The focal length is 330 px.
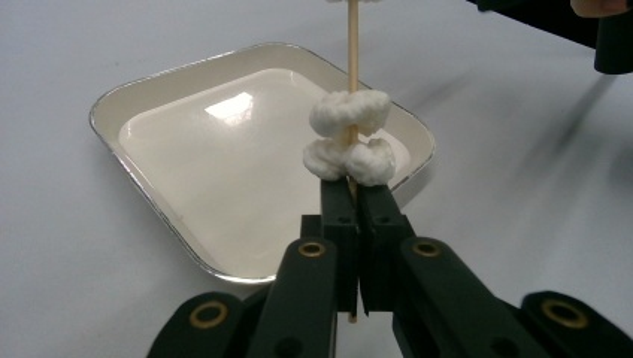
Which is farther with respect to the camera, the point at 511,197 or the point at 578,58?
the point at 578,58

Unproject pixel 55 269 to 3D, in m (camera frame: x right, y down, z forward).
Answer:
(-0.106, 0.036, 0.130)

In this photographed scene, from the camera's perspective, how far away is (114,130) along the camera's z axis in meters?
0.178

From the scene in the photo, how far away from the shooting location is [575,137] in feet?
0.796

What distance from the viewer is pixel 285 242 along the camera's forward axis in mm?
149

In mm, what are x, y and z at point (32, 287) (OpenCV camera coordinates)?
(-110, 42, 124)

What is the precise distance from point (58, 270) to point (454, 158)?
0.215 metres

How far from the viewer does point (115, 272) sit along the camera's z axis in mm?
132

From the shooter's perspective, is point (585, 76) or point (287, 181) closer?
point (287, 181)

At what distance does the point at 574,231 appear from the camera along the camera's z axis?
7.07 inches

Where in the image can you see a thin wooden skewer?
[353, 45]

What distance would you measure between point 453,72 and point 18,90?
1.057ft

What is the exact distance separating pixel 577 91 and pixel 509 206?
191 mm

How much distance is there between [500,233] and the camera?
0.172 meters

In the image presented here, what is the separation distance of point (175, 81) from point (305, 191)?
112 mm

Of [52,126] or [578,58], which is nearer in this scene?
[52,126]

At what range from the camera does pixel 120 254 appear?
0.138 m

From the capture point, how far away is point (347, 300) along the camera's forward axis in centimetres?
7.6
